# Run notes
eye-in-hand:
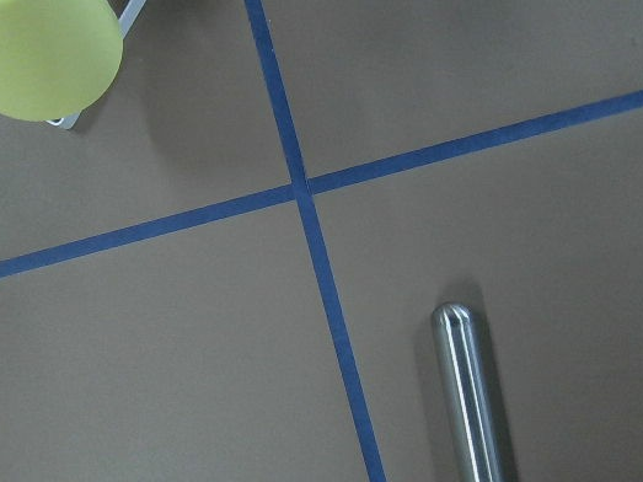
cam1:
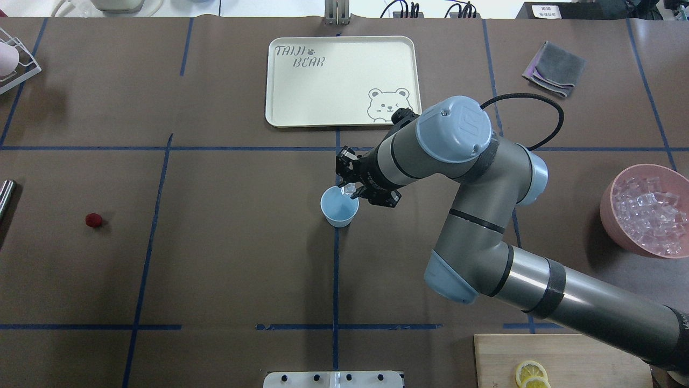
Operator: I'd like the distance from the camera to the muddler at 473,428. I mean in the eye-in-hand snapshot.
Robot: 0.334 m
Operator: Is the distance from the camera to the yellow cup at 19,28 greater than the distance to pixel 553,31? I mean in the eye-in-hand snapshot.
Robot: no
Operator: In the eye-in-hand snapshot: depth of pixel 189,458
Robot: 0.347 m
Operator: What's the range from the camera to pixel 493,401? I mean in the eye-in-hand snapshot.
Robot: 0.343 m
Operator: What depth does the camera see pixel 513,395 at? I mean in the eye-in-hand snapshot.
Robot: 0.343 m
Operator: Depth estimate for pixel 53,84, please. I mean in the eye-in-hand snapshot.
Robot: 0.238 m
